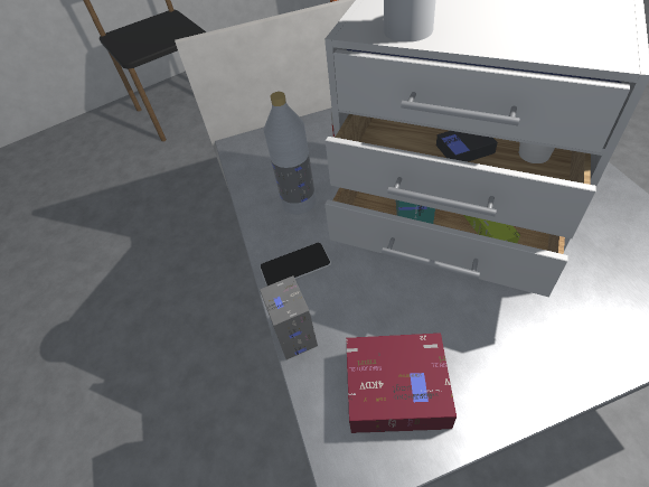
Question: Report the point-to-point distance between the phone seen at (295,264) and point (545,196). (Unit: cm) Tell me briefly.
Answer: About 53.8 centimetres apart.

Question: How far does the bottle seen at (290,157) lie from the point of view of this shot? (Unit: cm) Tell me briefly.
Answer: 95.5 centimetres from the camera.

Question: which one is more distant point (194,413) or the box seen at (398,384)
Answer in a sentence.
Answer: It's point (194,413).

Question: Report the depth difference of point (173,124) with respect to point (274,318). (Unit: cm) Answer in a sentence.
Answer: I'd say 169.9 centimetres.

Question: How far back from the lens is the phone seen at (295,264)? (Unit: cm) Answer in a sentence.
Answer: I'd say 99.4 centimetres.

Question: How far away from the viewer does point (416,185) sit? (Unit: cm) Answer in a sentence.
Answer: It's 71.1 centimetres away.

Question: By how much does the camera's distance to point (62,226) exceed its distance to point (377,197)? (Unit: cm) Tell me briefly.
Answer: 112.5 centimetres.

